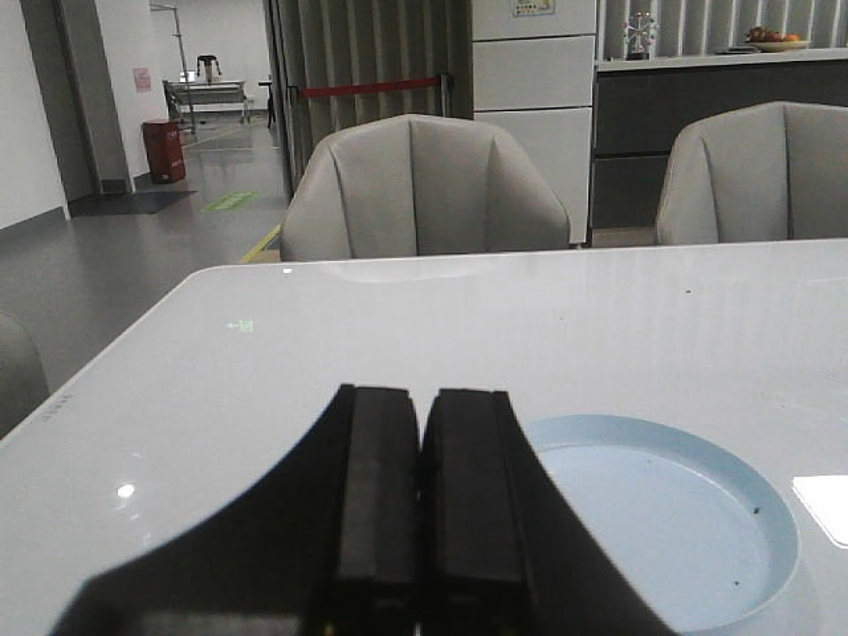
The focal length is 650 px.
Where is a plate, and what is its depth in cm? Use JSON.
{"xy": [663, 516], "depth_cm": 38.9}
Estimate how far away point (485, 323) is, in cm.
68.0
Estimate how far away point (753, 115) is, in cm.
108.8
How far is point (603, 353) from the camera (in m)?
0.602
